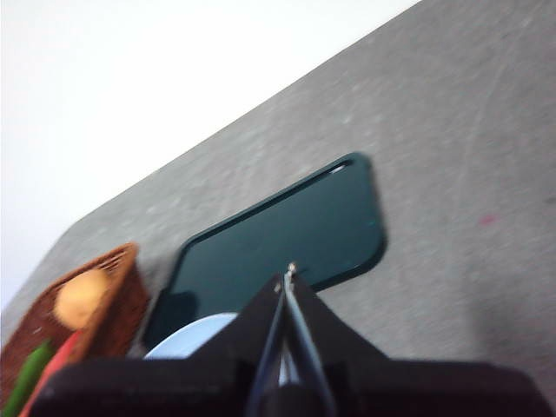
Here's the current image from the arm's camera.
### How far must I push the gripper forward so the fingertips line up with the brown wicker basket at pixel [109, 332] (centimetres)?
20.5

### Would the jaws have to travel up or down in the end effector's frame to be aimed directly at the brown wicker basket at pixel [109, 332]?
down

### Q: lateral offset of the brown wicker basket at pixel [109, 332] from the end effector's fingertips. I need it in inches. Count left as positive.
6.7

